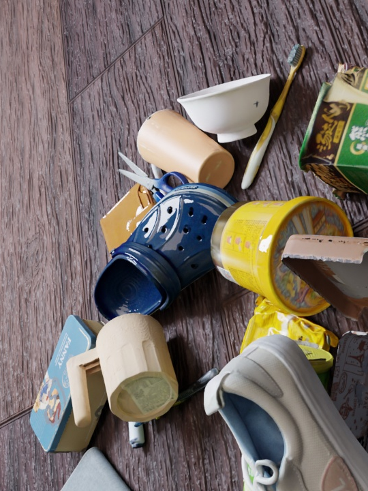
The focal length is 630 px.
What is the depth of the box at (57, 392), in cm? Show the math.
Endpoints: (100, 322), (50, 452)
Real size ≈ 18.5 cm
Size in the image = √((100 - 50)² + (452 - 322)²) = 139 px
Distance = focal length × real size / size in the image = 630 × 18.5 / 139 = 83.8 cm
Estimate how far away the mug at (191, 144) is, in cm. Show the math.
Endpoints: (141, 125), (233, 174)
Real size ≈ 13.4 cm
Size in the image = √((233 - 141)² + (174 - 125)²) = 104 px
Distance = focal length × real size / size in the image = 630 × 13.4 / 104 = 81.2 cm
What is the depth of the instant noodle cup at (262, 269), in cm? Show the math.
Endpoints: (212, 234), (353, 234)
Real size ≈ 14.7 cm
Size in the image = 353 - 212 = 141 px
Distance = focal length × real size / size in the image = 630 × 14.7 / 141 = 65.7 cm
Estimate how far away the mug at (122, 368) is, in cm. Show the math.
Endpoints: (124, 314), (125, 421)
Real size ≈ 12.7 cm
Size in the image = √((125 - 124)² + (421 - 314)²) = 107 px
Distance = focal length × real size / size in the image = 630 × 12.7 / 107 = 74.8 cm
